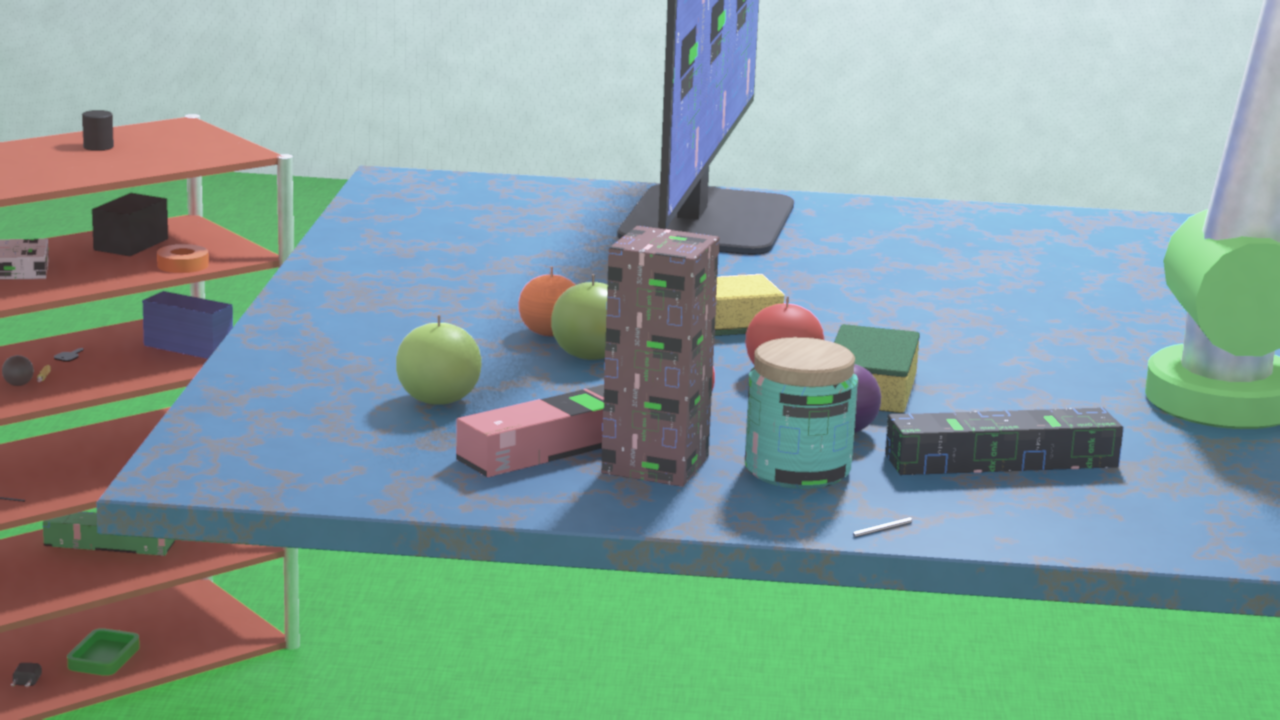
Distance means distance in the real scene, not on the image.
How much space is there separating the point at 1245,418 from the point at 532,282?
0.663m

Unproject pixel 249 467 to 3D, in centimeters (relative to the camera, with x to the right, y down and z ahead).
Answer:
(-31.6, 8.7, 190.5)

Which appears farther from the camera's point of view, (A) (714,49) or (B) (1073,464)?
(A) (714,49)

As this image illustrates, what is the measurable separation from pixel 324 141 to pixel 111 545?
247.8 centimetres

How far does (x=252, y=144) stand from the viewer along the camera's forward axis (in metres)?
3.115

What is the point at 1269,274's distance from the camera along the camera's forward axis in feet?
6.655

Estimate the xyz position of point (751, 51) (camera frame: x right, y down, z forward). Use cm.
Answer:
(13.2, -36.5, 278.6)

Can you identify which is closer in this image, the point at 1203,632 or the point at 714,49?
the point at 714,49

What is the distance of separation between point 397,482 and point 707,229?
0.758m

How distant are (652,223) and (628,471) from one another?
70.0cm

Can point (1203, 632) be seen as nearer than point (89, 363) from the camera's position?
No

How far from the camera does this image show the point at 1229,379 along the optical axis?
2079 mm

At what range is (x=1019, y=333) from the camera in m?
2.292

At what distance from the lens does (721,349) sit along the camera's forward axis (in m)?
2.217

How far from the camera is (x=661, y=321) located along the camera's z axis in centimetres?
185.9

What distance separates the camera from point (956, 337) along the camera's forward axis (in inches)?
89.53

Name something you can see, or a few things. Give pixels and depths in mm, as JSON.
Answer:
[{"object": "monitor", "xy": [702, 127], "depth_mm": 2484}, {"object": "box", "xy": [659, 354], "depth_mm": 1869}]

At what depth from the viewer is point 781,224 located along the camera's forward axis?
2.586 m
